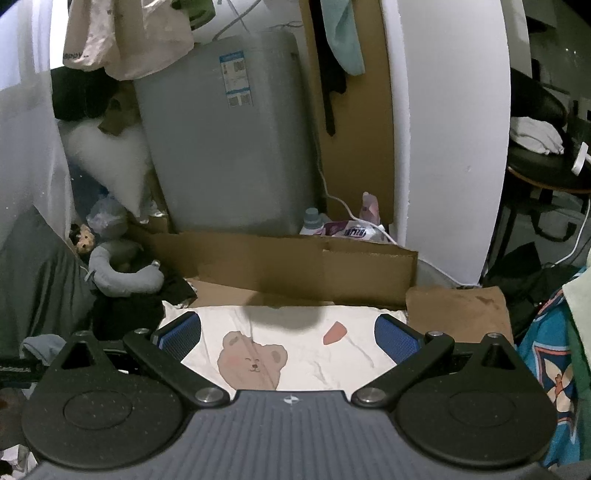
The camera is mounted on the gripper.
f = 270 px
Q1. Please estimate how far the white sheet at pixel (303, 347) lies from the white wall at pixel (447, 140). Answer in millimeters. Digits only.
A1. 595

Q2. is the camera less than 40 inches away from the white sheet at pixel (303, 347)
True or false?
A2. true

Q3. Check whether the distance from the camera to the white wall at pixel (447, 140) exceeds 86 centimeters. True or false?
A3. false

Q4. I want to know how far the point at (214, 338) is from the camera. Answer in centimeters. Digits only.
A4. 74.0

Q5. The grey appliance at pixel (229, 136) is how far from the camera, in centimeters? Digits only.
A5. 67.3

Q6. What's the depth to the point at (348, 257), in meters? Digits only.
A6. 0.682

